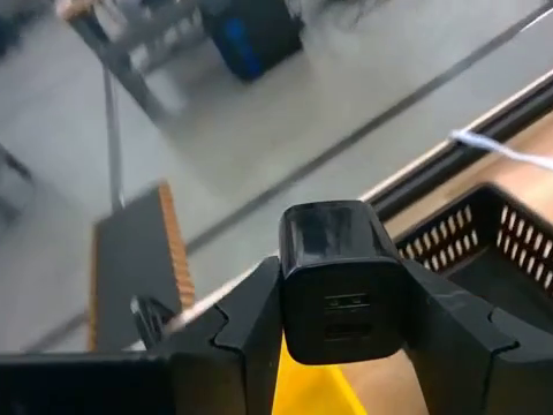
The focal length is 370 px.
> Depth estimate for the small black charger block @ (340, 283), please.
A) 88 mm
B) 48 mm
A
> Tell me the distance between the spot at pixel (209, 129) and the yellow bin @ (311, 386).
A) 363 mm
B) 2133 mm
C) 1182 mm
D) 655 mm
B
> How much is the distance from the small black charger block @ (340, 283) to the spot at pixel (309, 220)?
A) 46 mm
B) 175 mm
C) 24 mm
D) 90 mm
C
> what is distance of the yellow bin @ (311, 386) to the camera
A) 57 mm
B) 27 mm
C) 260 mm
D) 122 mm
C
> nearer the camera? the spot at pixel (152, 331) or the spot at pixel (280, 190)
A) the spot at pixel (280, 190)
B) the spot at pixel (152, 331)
B
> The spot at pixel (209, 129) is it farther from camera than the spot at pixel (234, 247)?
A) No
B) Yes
B
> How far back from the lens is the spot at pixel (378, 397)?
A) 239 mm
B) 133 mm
A
